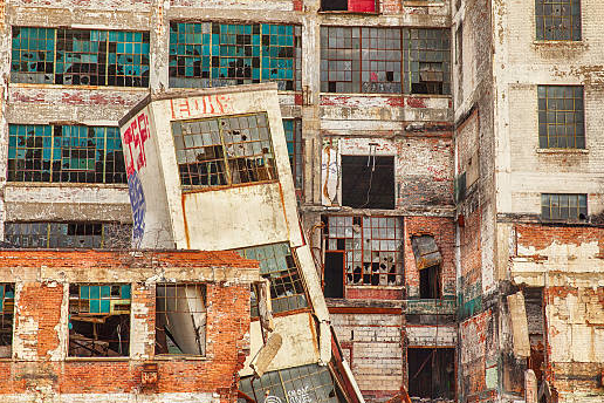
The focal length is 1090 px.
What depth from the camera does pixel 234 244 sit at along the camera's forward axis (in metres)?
29.1

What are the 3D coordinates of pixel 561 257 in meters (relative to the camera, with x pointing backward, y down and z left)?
(-30.80, 1.58, -7.35)

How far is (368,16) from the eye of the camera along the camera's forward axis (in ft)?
123

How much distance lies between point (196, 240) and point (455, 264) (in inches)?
427

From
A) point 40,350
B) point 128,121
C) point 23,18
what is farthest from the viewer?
point 23,18

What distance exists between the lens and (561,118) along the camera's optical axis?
32450 mm

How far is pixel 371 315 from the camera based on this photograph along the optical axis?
35359 millimetres

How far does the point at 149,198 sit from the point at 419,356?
1118 centimetres

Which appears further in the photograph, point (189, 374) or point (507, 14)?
point (507, 14)

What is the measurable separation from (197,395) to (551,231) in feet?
37.9

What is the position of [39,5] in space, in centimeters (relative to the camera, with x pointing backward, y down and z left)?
(-3689, -662, 887)

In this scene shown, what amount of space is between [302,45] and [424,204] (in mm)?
6857

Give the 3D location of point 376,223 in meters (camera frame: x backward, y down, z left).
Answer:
(-36.50, 0.73, -2.49)

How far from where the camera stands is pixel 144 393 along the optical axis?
2566 centimetres

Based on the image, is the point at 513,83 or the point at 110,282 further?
the point at 513,83

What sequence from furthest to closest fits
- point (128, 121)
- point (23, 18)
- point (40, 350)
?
point (23, 18)
point (128, 121)
point (40, 350)

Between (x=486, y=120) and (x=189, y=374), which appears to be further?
(x=486, y=120)

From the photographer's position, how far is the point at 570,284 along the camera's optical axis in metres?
29.9

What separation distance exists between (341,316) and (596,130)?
992cm

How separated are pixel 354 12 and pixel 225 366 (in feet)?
52.2

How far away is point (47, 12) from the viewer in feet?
121

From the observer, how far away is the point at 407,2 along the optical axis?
37774mm

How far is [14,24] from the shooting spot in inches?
1444
